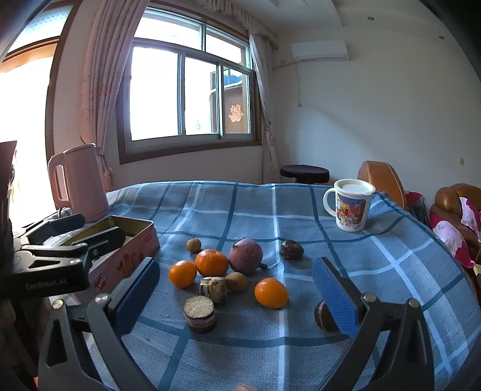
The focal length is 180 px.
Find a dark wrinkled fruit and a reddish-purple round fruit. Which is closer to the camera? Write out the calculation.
Dark wrinkled fruit: pixel (292, 249), depth ≈ 27.4 cm
Reddish-purple round fruit: pixel (246, 256), depth ≈ 23.5 cm
Comparison: 23.5 < 27.4
Closer: reddish-purple round fruit
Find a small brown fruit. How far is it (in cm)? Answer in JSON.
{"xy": [193, 244], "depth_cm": 30.4}
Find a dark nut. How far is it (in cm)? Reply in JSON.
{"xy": [325, 316], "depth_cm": 14.6}
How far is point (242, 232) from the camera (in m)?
0.375
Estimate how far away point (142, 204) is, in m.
0.496
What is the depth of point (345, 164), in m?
2.080
